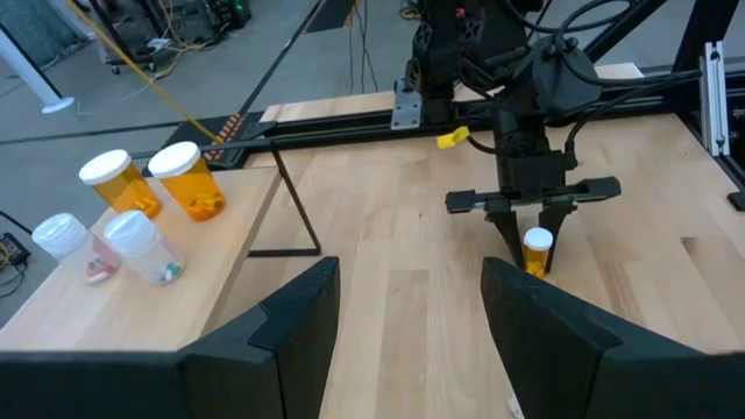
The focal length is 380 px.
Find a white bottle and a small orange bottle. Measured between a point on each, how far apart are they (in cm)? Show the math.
White bottle: pixel (133, 236), depth ~ 28.3 cm
Small orange bottle: pixel (177, 164), depth ~ 32.9 cm
Difference in the image plane ~ 6.1 cm
Depth difference = 32.9 - 28.3 = 4.6 cm
Straight-line distance = sqrt(difference in the image plane**2 + depth difference**2) = sqrt(6.1**2 + 4.6**2) = 7.6 cm
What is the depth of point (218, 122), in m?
2.711
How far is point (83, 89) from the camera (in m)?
3.800
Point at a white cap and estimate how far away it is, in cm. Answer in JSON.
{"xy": [110, 163], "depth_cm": 35.4}
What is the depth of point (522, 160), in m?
0.378
